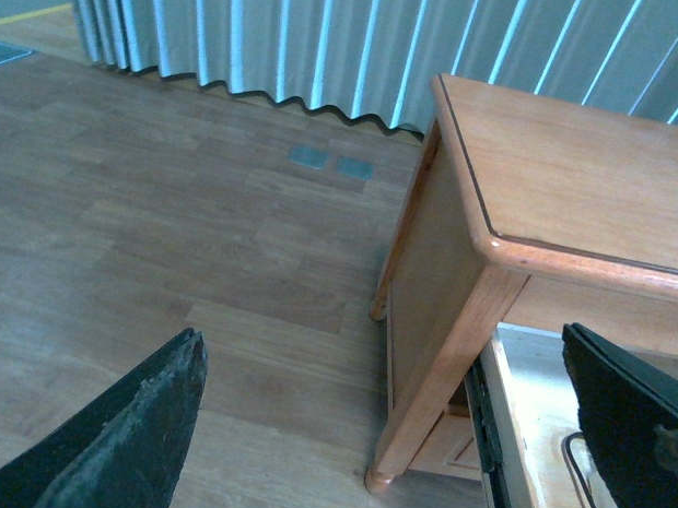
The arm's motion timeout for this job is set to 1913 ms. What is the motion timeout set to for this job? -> 1913 ms
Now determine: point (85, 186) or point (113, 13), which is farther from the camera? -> point (113, 13)
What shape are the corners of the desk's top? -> The visible front corner of the desk's top is rounded.
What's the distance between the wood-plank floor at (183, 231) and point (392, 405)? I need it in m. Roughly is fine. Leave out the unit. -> 0.7
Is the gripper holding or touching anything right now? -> No, it appears empty.
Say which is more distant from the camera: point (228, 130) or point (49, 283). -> point (228, 130)
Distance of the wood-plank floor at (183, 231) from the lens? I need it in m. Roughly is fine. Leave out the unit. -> 1.1
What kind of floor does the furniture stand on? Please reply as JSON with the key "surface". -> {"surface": "wood-plank floor"}
